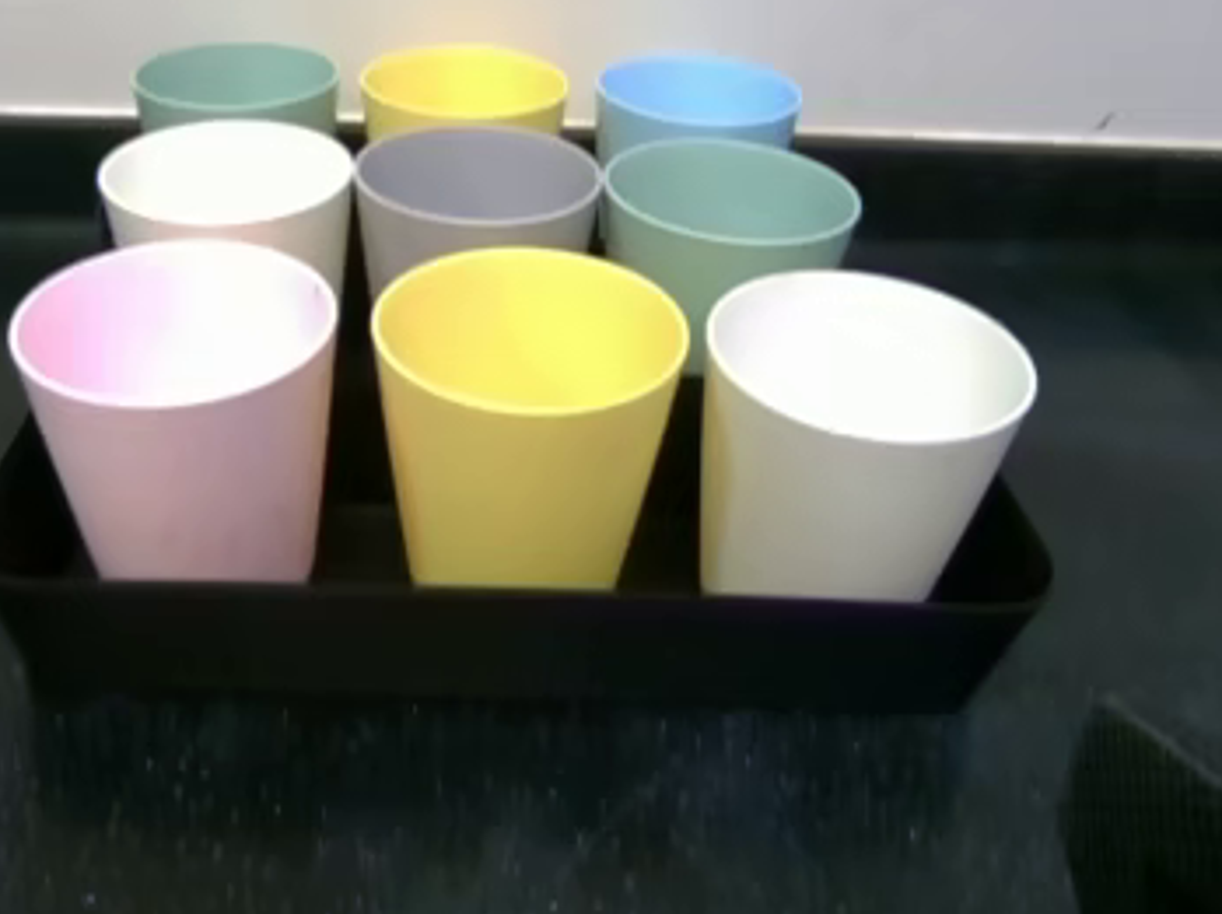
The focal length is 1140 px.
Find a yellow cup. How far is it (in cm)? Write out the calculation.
Location: (530, 334)
Opposite edges: (525, 581), (532, 249)
Span in pixels = √((532 − 525)² + (581 − 249)²) = 332 px
Actual span ≈ 8.6 cm
Depth = focal length × actual span / span in pixels = 1140 × 8.6 / 332 = 29.5 cm
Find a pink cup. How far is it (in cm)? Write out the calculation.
Location: (169, 334)
Opposite edges: (173, 243), (173, 576)
Span in pixels = 576 − 243 = 333 px
Actual span ≈ 8.4 cm
Depth = focal length × actual span / span in pixels = 1140 × 8.4 / 333 = 28.8 cm
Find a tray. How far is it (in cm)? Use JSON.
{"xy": [348, 635], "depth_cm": 27.0}
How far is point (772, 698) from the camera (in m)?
0.284
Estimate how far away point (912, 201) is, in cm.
51.9
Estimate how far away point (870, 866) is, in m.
0.249
